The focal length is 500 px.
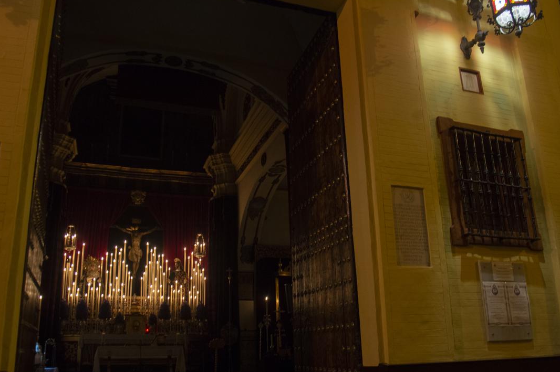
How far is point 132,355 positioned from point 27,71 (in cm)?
689

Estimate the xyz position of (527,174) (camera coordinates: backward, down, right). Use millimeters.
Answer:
(-5149, -113, 2463)

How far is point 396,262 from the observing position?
14.0 feet

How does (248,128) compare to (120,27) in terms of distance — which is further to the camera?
(248,128)

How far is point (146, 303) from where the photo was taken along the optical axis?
11.8 meters

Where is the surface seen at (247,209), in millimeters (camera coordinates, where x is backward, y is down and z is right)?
(-11818, 560, -769)

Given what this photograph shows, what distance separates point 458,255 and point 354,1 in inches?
103

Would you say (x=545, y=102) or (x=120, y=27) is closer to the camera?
(x=545, y=102)

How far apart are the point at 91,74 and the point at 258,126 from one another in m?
3.49

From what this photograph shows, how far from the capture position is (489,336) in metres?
4.42

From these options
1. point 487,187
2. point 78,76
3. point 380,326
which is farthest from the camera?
point 78,76

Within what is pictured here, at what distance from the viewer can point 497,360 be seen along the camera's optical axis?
172 inches

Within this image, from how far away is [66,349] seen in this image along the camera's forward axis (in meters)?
10.7

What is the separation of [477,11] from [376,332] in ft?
11.4

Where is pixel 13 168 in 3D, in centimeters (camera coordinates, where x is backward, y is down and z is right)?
(-345, -13, -188)

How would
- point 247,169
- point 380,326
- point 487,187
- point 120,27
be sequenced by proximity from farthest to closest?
point 247,169 → point 120,27 → point 487,187 → point 380,326

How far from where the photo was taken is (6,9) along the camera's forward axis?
3.76m

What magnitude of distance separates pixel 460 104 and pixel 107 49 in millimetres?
4720

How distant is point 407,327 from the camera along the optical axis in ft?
13.6

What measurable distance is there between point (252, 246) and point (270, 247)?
0.48m

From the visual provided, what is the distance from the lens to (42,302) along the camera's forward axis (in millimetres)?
9859

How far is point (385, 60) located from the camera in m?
4.87

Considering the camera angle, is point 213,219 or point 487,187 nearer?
point 487,187
